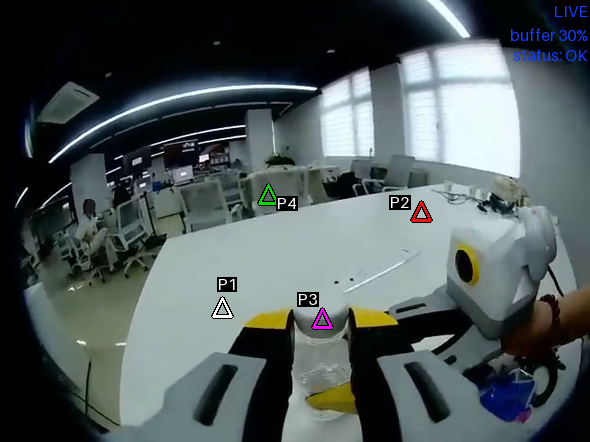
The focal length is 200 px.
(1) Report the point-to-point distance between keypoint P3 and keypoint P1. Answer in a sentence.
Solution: The estimated distance from keypoint P1 to keypoint P3 is 12.5 inches.
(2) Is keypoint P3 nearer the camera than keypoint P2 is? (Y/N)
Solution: Y
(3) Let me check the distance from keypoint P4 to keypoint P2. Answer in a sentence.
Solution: A string stretched from keypoint P4 to keypoint P2 would measure 54.1 inches.
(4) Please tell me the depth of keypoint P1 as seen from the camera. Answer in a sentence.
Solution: Keypoint P1 sits 13.0 inches from the camera.
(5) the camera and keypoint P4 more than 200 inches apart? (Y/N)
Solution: N
